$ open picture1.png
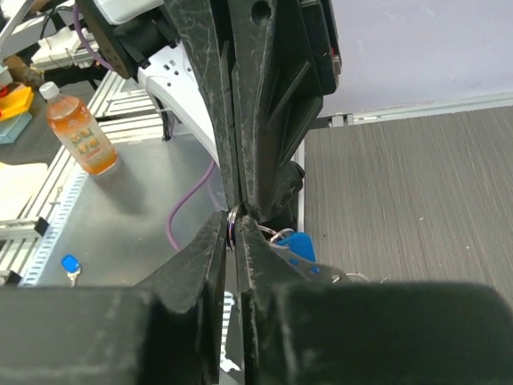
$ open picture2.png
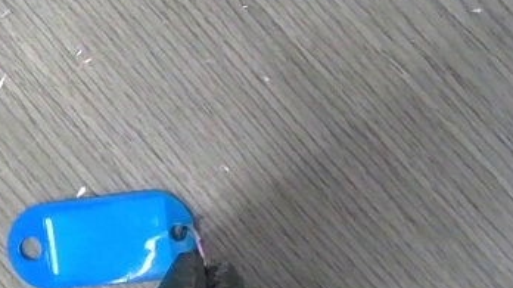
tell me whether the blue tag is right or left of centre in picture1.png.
left
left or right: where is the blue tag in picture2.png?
left
